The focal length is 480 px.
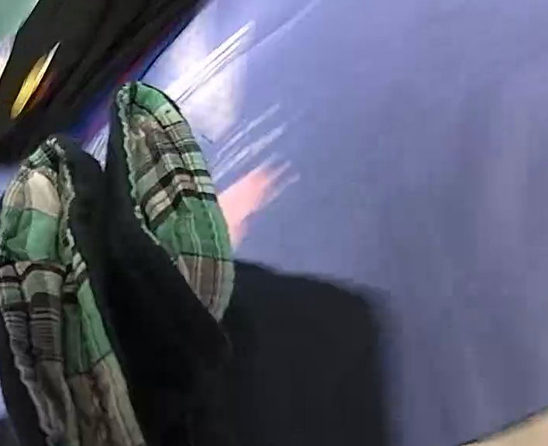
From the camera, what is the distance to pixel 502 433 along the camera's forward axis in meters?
0.181

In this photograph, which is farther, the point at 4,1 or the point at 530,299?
the point at 4,1

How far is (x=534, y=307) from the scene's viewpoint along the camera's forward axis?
19.1cm

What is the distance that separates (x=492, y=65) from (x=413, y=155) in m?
0.070

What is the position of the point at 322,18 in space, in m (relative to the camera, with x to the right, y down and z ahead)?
(0.041, -0.140, 0.310)

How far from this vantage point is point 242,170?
0.326 m

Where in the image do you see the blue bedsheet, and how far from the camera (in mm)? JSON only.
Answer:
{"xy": [492, 112], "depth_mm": 229}

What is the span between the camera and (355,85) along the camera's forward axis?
28.6 centimetres

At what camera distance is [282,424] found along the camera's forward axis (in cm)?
24.9

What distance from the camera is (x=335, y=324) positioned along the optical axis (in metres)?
0.250

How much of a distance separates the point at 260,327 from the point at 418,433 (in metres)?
0.114

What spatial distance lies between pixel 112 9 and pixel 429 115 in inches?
9.31

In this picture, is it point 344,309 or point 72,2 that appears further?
point 72,2

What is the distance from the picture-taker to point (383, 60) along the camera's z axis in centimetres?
27.7

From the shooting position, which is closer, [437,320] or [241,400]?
[437,320]

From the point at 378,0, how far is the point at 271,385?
24.8 centimetres

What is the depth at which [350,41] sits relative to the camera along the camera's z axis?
0.966 ft

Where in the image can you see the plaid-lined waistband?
[81, 383]

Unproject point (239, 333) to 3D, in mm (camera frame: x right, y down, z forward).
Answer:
(-20, 67, 286)
